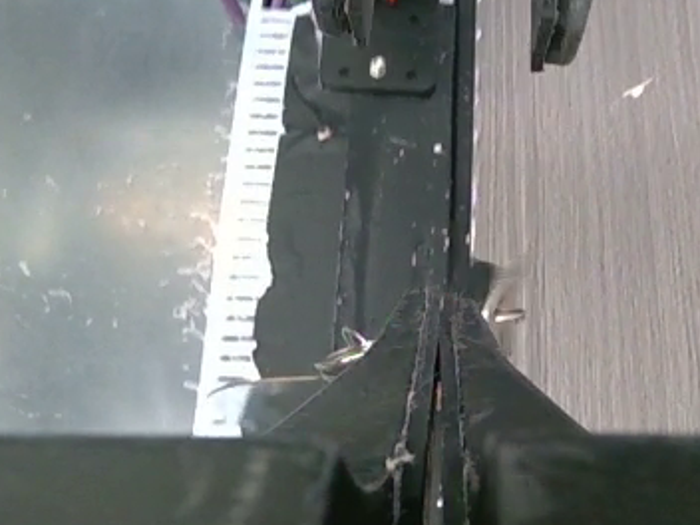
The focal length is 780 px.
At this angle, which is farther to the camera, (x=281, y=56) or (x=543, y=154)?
(x=281, y=56)

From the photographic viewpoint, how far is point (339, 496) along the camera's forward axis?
0.142 feet

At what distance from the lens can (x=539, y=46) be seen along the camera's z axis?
11.8cm

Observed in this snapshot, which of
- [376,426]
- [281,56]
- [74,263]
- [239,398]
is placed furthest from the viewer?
[281,56]

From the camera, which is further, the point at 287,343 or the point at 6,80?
the point at 6,80

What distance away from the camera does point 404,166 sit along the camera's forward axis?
44.7 cm

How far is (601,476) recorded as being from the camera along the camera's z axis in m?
0.033

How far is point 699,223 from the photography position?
0.425 meters

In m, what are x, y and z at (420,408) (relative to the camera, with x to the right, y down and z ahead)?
(0.009, 0.017, 0.093)

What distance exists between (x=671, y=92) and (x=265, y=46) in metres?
0.250

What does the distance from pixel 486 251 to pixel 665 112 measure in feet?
0.469

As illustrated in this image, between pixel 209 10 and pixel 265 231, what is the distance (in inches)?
6.00

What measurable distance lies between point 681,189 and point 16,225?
1.230ft

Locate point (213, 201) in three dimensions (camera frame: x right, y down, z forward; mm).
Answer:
(-75, -34, 448)

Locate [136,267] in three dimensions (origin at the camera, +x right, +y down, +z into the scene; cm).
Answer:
(-11.4, 0.2, 44.0)

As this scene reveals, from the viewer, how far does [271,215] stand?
44.3 cm

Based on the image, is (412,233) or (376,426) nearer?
(376,426)

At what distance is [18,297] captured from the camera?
1.443 feet

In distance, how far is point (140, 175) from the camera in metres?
0.457

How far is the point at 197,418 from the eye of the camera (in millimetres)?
413

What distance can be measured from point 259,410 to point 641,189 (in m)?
0.245

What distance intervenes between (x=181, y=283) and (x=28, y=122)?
0.138 metres

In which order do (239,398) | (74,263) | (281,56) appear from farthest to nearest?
(281,56), (74,263), (239,398)
